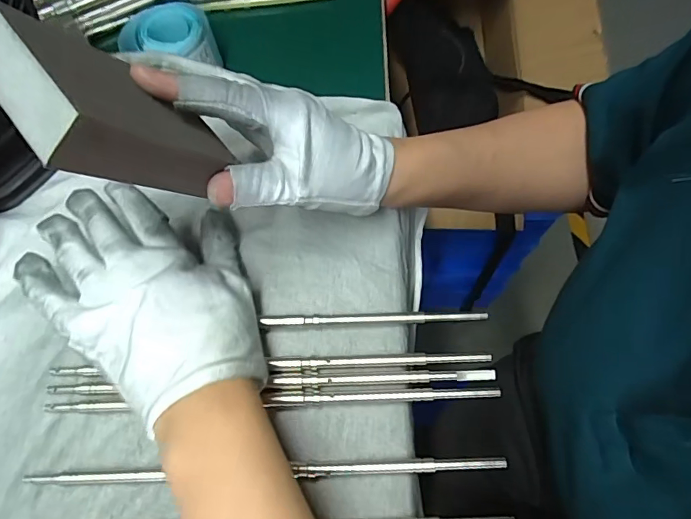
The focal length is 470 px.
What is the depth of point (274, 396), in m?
0.272
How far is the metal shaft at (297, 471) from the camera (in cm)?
26.0
